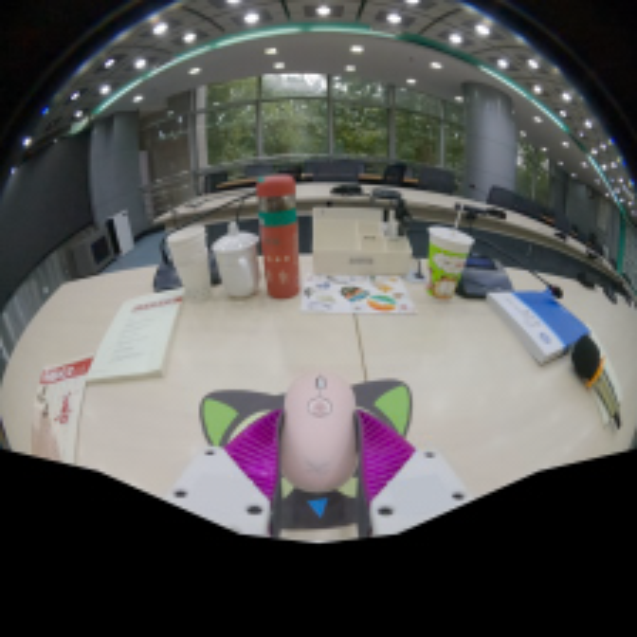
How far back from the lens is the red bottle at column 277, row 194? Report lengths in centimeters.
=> From the viewpoint of this photo, the red bottle at column 277, row 194 is 35.7 cm away.
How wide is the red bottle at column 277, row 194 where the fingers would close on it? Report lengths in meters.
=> The real-world width of the red bottle at column 277, row 194 is close to 0.058 m.
